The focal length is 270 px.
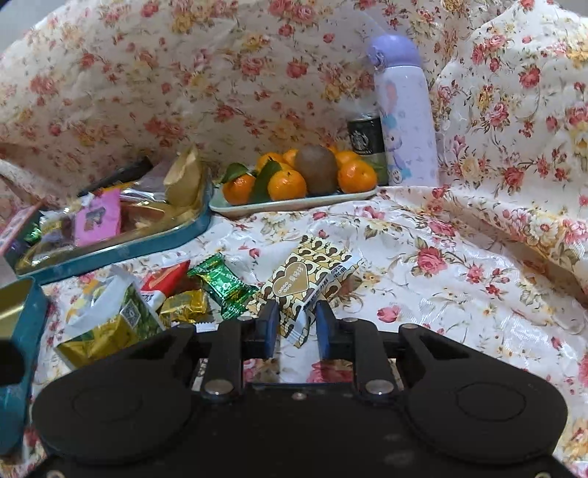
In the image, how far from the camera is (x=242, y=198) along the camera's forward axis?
11.52 inches

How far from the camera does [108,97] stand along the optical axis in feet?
0.894

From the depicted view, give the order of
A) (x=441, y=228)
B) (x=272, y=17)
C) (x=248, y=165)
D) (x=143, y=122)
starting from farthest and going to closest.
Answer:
(x=248, y=165) → (x=143, y=122) → (x=272, y=17) → (x=441, y=228)

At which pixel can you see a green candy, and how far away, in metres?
(228, 287), 0.184 metres

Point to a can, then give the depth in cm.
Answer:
(366, 136), 32.2 cm

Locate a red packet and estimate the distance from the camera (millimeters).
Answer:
(165, 279), 186 millimeters

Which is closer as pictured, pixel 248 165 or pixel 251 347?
pixel 251 347

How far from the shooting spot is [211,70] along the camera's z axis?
0.289 m

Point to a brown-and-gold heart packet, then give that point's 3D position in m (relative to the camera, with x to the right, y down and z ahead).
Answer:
(309,279), at (0.005, 0.022, 0.155)

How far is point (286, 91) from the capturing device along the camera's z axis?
324 mm

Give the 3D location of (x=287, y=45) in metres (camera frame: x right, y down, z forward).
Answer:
(-0.017, -0.243, 0.278)

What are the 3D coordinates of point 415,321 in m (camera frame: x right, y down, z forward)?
(0.071, 0.050, 0.154)

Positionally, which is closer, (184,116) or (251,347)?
(251,347)

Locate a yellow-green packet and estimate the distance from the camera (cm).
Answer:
(107, 327), 11.8 cm

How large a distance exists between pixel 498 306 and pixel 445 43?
34.2 centimetres

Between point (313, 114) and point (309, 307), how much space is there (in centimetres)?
29.7

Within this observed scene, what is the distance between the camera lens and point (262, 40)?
0.271 meters

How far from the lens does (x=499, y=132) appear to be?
20.2 cm

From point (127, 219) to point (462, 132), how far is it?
39.3cm

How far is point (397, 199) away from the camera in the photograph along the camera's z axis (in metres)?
0.288

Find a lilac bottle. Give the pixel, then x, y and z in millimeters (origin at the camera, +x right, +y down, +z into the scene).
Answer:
(404, 121), at (114, -130, 266)

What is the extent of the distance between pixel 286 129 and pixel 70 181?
0.394 meters

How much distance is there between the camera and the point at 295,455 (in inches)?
1.48
